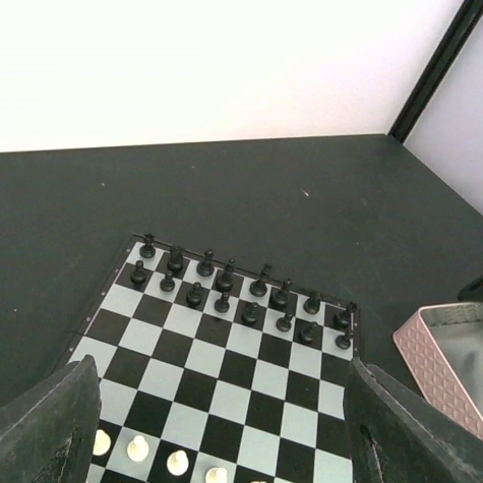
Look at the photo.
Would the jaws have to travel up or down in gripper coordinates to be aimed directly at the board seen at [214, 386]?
down
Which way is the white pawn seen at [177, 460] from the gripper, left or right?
left
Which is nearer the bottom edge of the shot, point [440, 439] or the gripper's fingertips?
point [440, 439]
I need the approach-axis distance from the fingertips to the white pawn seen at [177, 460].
12.7 centimetres
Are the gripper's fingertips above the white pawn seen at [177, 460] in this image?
yes
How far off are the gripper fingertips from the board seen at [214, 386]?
26.9 centimetres
